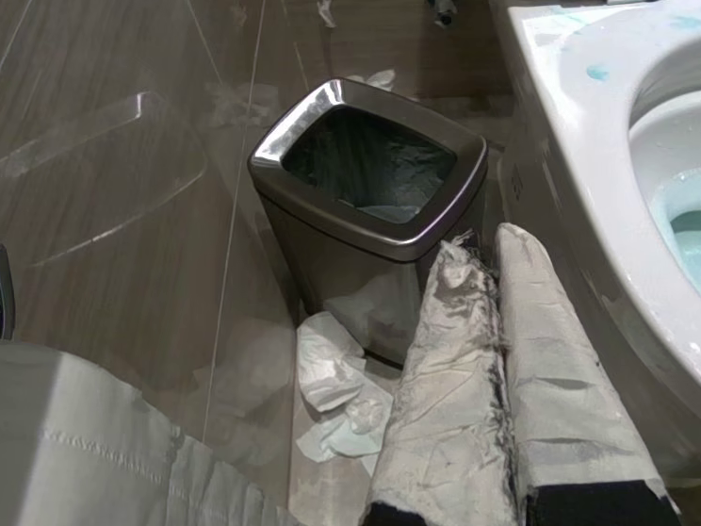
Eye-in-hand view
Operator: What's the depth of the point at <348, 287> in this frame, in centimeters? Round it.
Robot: ~71 cm
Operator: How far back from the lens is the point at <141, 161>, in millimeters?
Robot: ~447 mm
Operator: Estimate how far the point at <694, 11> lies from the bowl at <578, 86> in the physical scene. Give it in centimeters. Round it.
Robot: ~14 cm
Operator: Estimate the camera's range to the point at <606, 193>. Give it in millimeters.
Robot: ~439 mm
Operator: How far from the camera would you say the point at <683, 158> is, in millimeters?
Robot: ~564 mm
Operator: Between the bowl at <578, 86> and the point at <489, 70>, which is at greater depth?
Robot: The point at <489, 70>
